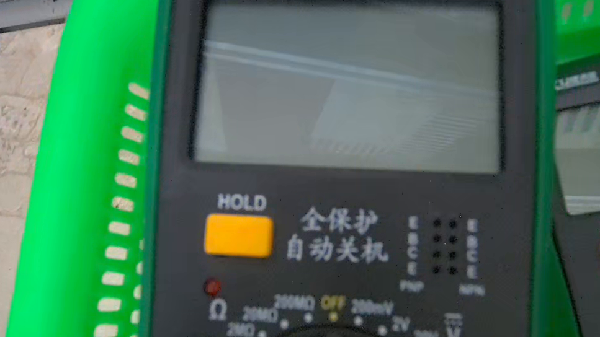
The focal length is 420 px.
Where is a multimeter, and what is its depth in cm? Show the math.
Position in the image: (272, 284)
Endpoints: (145, 253), (541, 260)
Apparent size = √((541 − 145)² + (260 − 253)²) = 396 px
Physical size ≈ 7.3 cm
Depth = focal length × physical size / apparent size = 420 × 7.3 / 396 = 7.7 cm
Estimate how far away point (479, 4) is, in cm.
8.1
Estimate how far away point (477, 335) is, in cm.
7.4
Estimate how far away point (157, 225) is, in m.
0.080
